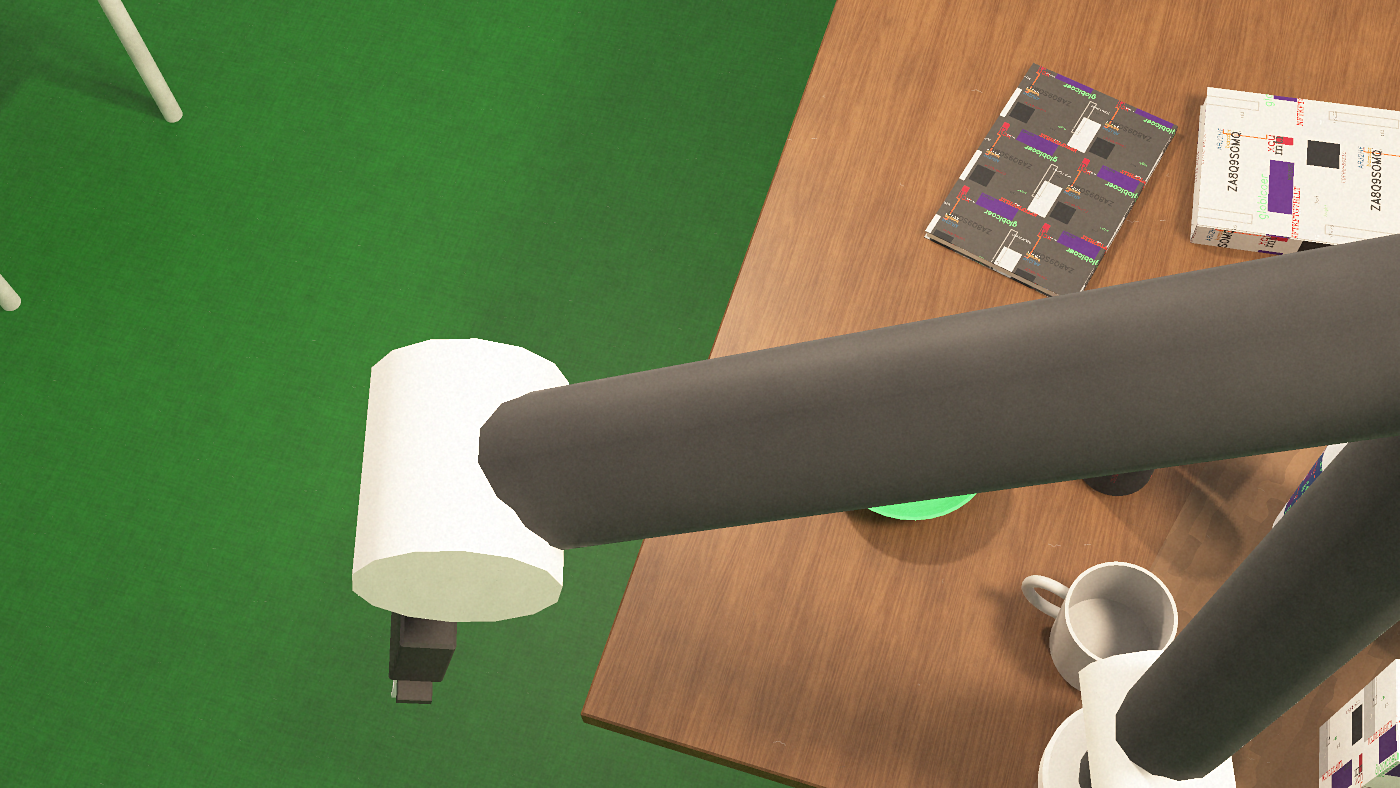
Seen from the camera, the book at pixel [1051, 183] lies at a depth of 157 cm.
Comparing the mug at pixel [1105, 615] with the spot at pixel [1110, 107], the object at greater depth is the spot at pixel [1110, 107].
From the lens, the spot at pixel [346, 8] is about 259 cm away.
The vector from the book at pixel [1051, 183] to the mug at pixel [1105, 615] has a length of 43 cm.
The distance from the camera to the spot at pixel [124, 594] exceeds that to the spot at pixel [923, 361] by 148 cm.
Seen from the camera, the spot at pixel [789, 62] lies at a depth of 250 cm.
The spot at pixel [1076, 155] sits 158 cm from the camera.
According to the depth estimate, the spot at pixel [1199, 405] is 63 cm from the camera.
